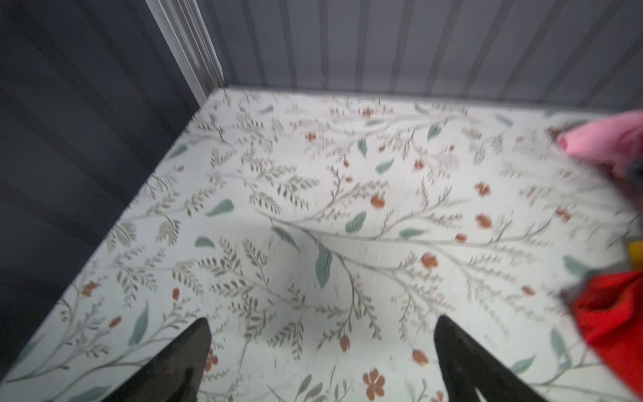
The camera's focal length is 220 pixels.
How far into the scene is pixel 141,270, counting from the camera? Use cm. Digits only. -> 21.8
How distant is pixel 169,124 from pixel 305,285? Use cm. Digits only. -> 32.8
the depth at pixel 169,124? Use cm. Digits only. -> 35.5
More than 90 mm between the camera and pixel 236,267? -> yes
